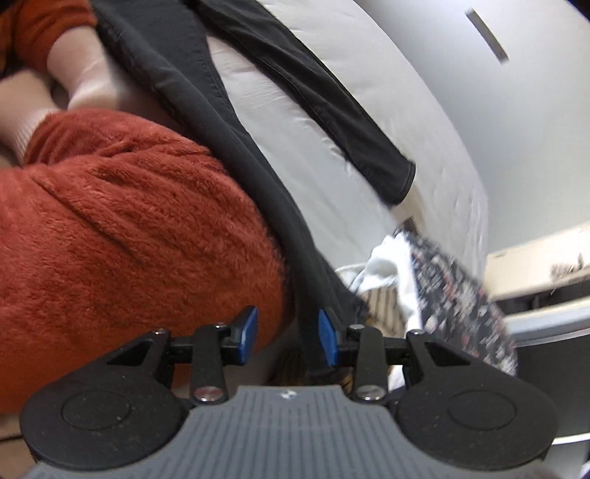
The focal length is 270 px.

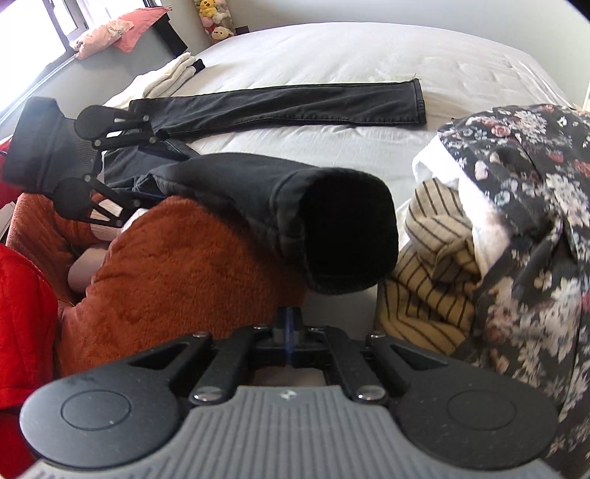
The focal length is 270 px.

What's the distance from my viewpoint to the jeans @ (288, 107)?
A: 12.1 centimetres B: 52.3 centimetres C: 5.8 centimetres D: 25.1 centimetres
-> B
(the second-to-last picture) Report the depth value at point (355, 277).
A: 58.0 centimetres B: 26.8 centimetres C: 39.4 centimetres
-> C
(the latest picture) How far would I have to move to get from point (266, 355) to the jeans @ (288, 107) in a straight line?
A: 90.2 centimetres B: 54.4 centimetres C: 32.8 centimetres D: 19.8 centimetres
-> B
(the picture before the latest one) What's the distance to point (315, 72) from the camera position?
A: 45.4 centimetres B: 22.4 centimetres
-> A
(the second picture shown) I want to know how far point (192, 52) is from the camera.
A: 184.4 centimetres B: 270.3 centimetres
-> A
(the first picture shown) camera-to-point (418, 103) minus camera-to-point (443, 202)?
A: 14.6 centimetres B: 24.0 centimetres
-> A
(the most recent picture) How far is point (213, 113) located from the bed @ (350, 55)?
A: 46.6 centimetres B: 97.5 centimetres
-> A
